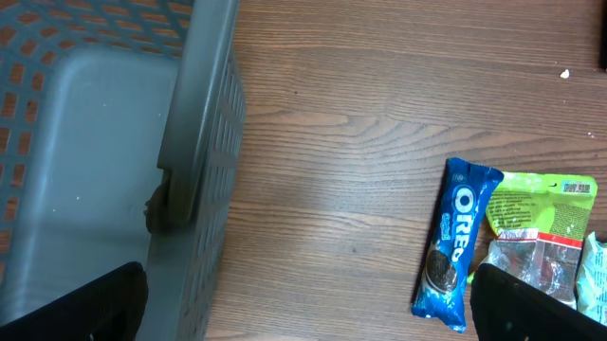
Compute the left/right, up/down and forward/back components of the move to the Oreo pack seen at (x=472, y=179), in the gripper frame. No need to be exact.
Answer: Go 200 millimetres right, 97 millimetres down and 253 millimetres forward.
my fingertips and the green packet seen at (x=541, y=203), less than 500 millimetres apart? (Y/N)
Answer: Y
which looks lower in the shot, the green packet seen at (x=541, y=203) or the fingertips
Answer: In the shot, the fingertips appear lower than the green packet seen at (x=541, y=203).
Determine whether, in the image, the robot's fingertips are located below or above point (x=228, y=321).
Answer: The robot's fingertips appear above point (x=228, y=321) in the image.
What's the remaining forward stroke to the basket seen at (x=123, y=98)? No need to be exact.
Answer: 312 millimetres forward.
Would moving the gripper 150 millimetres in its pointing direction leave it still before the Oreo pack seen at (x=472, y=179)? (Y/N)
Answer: Y
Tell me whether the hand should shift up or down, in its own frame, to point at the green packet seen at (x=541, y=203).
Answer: Go down.
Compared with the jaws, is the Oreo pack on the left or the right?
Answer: I'm going with right.
